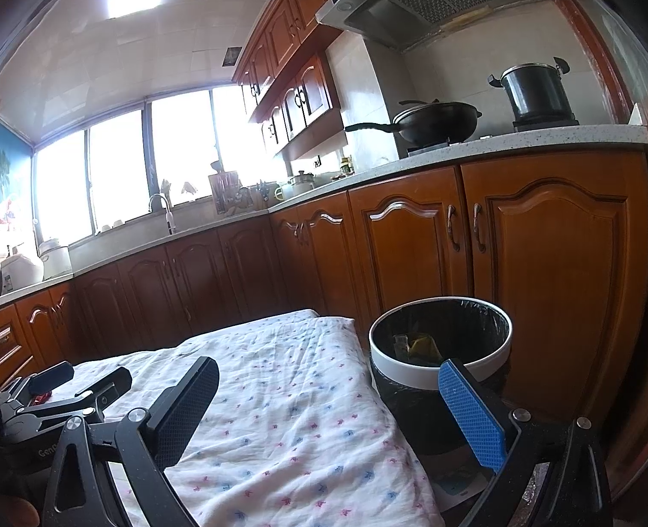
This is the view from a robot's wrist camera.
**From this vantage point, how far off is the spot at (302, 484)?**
15.8 centimetres.

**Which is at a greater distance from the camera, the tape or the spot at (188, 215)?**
Can't see any tape.

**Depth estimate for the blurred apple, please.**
No blurred apple in view.

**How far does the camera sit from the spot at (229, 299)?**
161.6 centimetres.

